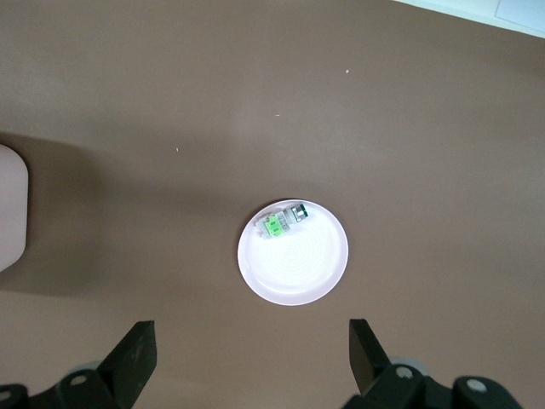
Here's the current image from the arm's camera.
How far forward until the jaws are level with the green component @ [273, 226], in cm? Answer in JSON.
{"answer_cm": 36.2}
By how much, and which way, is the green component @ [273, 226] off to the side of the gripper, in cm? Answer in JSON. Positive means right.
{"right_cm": 1.3}
